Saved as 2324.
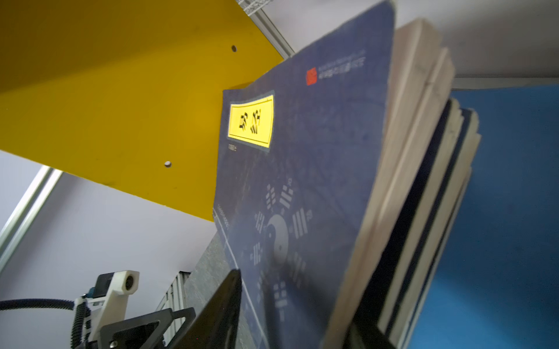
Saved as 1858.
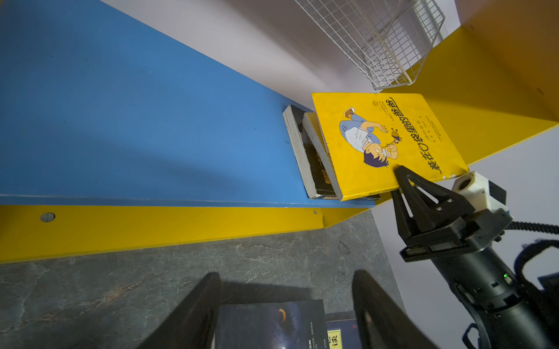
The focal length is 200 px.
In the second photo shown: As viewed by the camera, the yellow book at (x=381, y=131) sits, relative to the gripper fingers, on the right.
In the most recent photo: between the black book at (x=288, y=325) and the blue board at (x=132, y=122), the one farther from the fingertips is the black book.
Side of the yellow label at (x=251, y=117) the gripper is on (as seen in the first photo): right
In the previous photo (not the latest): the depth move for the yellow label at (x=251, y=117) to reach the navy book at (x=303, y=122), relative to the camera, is closer
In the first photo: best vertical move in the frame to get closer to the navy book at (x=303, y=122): up
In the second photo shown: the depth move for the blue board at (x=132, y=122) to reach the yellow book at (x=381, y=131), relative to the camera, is farther
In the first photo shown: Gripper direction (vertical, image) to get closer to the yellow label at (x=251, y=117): up.
